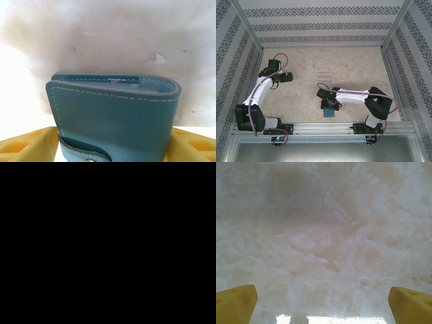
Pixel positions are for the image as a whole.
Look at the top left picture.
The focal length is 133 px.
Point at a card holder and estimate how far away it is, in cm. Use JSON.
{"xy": [114, 118], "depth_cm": 7.1}
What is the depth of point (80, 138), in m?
0.083
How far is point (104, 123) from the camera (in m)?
0.074
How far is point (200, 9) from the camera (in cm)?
6.8
